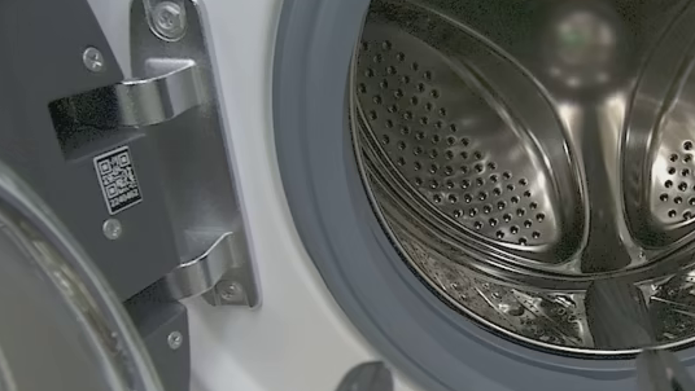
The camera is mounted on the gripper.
From the viewpoint of this photo, the spot at pixel (332, 51) is 27 centimeters away.
The spot at pixel (437, 67) lies at roughly 59 centimeters from the camera.
The depth of the spot at pixel (515, 209) is 63 centimeters.
Given the spot at pixel (261, 100) and the spot at pixel (568, 297), the farther one from the lens is the spot at pixel (568, 297).
In the real scene, the spot at pixel (332, 51) and the spot at pixel (568, 297) are separated by 44 centimeters, point to point.
